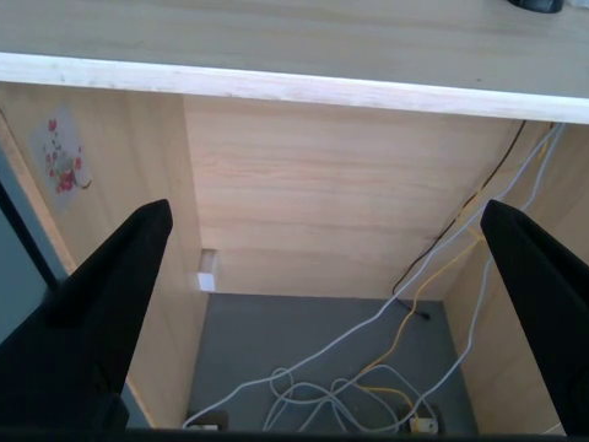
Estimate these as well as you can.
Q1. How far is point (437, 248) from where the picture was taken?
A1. 111.9 centimetres.

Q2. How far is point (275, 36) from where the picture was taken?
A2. 29.3 centimetres.

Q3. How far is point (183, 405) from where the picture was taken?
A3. 99.4 centimetres.

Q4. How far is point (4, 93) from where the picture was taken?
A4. 29.4 centimetres.

